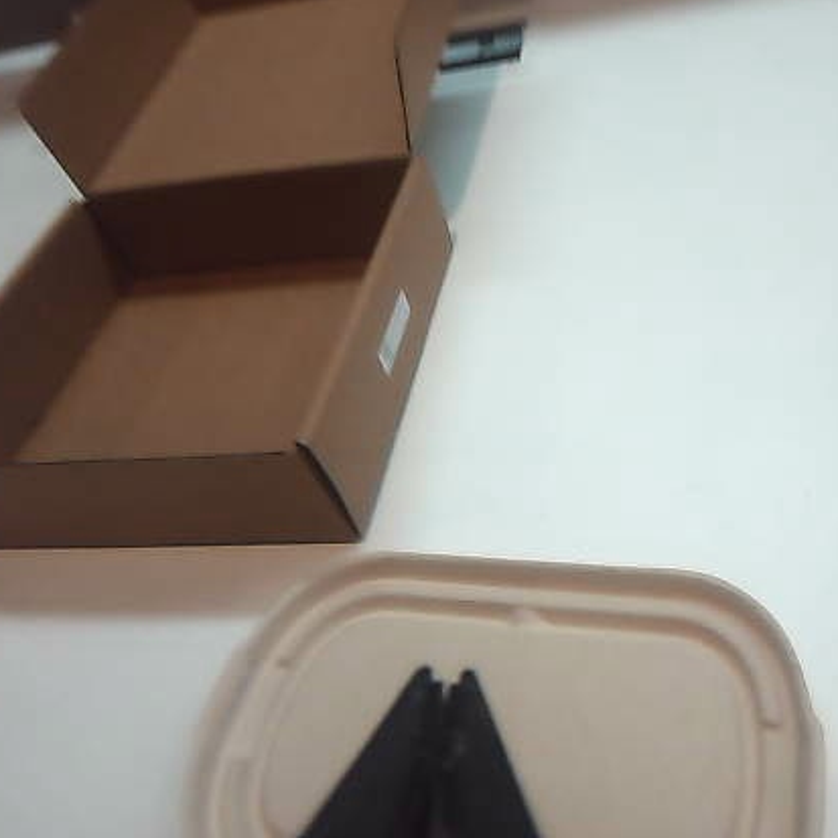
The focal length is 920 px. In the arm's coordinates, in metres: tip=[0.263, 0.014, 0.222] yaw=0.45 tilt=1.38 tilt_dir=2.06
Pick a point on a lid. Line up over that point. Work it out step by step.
Lid: at (686, 696)
Where the gripper would land: below the picture
Gap right in the picture ≈ 0.012 m
Gap up in the picture ≈ 0.099 m
Picture right, in the arm's axes = (cos(yaw), sin(yaw)) = (cos(0.45), sin(0.45)) = (0.900, 0.435)
Picture up, in the arm's axes = (-sin(yaw), cos(yaw)) = (-0.435, 0.900)
Move = gap right * picture right + gap up * picture up = 0.012 * (0.900, 0.435) + 0.099 * (-0.435, 0.900) = (-0.032, 0.094) m
Target = tip + move = (0.263, 0.014) + (-0.032, 0.094) = (0.231, 0.108) m
Distance to move = sqrt((-0.032)^2 + 0.094^2) = 0.099 m
Lined up to begin with (within 0.02 m)? 0.099 >= 0.02, so no
